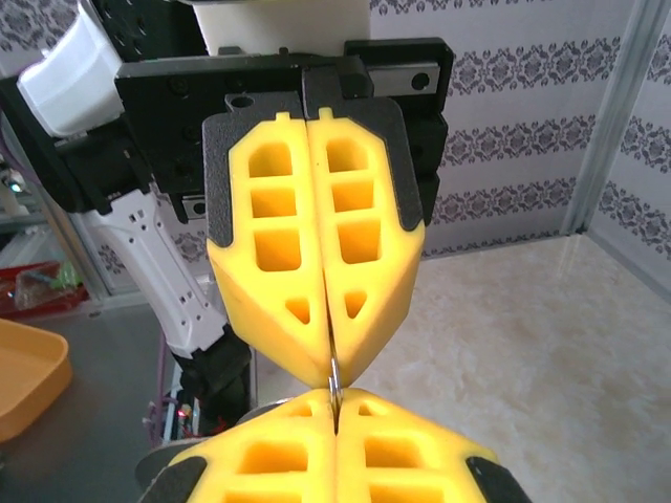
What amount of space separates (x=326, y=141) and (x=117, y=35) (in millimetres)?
191

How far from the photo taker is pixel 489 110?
0.747m

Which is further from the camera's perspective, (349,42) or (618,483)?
(618,483)

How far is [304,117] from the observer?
11.1 cm

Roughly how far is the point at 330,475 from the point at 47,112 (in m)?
0.382

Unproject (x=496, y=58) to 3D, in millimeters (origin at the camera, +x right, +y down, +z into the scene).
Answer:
(272, -335, 692)

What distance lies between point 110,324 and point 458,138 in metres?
0.726

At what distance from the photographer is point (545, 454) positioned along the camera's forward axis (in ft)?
1.678

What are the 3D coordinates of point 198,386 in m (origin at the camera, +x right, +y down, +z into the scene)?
(-0.165, 0.157, 0.495)

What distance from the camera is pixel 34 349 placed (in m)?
0.651

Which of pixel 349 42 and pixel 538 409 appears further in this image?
pixel 538 409

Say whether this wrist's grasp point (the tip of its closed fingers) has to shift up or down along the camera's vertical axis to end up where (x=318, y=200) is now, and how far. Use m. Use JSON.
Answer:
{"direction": "up", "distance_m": 0.048}

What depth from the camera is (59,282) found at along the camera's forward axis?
80.6cm

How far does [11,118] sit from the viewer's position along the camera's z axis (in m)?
0.338

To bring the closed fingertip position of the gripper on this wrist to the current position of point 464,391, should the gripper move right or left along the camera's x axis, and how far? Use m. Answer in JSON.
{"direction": "right", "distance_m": 0.185}

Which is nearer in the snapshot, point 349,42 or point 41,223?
point 349,42

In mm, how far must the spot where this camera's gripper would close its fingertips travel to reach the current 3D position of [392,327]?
25

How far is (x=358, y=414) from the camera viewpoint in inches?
3.13

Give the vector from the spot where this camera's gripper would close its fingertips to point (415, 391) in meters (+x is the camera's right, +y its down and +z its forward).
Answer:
(0.115, 0.161, 0.502)

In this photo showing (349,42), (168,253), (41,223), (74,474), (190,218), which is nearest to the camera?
(349,42)

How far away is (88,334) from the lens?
72.7 centimetres

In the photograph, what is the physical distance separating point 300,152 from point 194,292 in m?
0.412

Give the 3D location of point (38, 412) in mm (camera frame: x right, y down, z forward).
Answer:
(-422, 222, 578)

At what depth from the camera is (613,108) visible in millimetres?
769

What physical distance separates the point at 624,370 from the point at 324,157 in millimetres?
684

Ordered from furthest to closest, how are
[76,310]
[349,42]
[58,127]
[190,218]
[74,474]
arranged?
[76,310] > [74,474] > [58,127] > [190,218] > [349,42]

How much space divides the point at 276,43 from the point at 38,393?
0.640 metres
